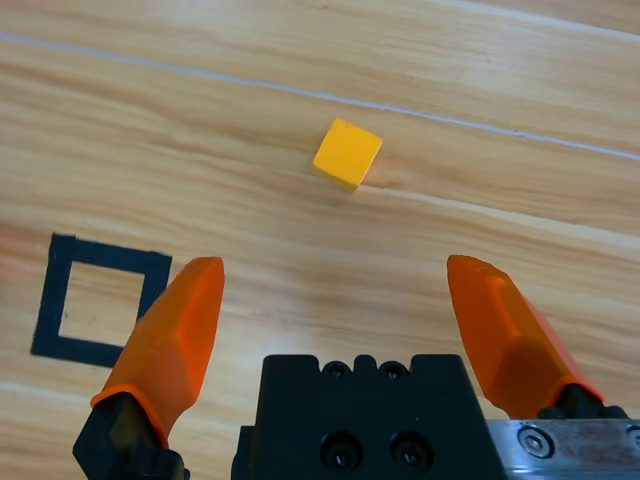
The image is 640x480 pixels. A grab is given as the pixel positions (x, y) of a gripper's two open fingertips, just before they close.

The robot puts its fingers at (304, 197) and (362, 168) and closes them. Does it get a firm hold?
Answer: No

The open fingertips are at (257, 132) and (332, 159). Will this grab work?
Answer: No

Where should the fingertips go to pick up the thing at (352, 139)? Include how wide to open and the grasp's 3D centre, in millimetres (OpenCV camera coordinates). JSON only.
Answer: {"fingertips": [[310, 144], [378, 178]], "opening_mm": 60, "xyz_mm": [20, -69, 312]}

